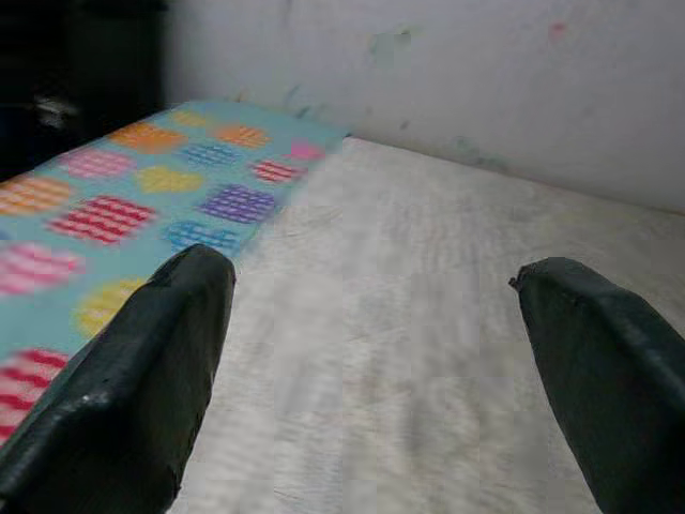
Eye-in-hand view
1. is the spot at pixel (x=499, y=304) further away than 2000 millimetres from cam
No
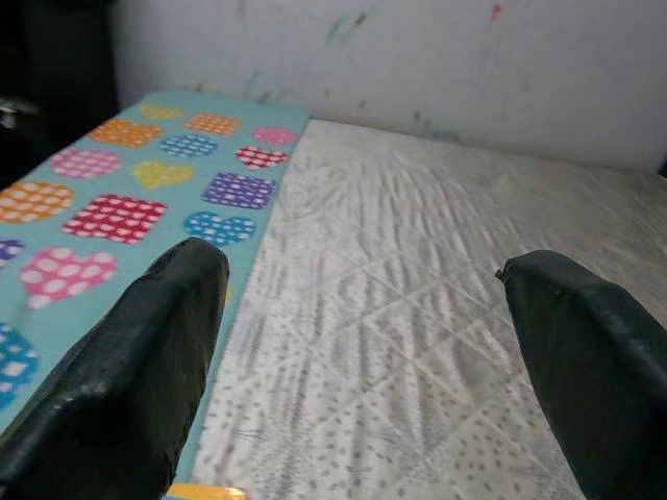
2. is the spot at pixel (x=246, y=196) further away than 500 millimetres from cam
Yes
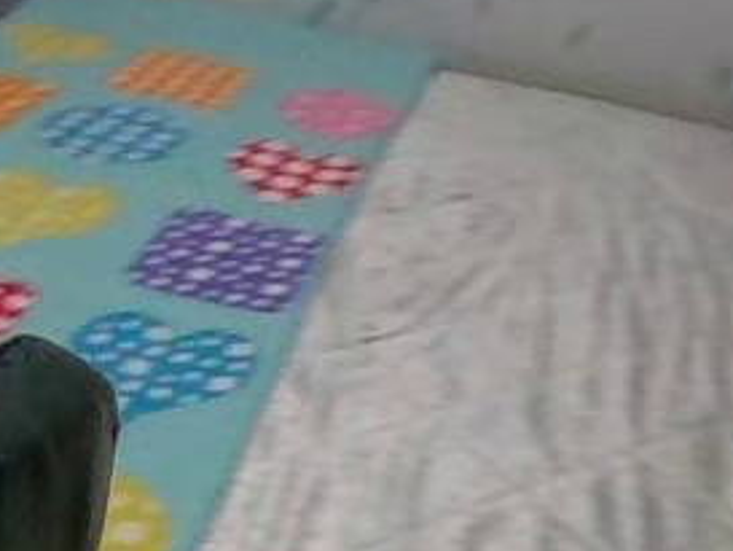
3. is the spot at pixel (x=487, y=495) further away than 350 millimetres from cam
Yes
